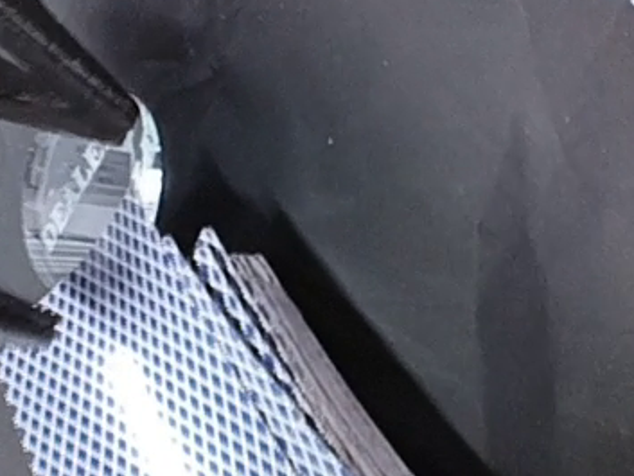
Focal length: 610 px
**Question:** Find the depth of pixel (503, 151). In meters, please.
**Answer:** 0.100 m

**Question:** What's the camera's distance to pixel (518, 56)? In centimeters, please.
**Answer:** 9.9 cm

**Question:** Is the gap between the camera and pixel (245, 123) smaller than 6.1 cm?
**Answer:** nope

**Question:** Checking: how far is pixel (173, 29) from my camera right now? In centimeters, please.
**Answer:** 15.2 cm

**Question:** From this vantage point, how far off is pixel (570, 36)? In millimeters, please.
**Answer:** 93 mm

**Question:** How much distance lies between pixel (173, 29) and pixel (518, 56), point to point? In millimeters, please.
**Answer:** 93 mm

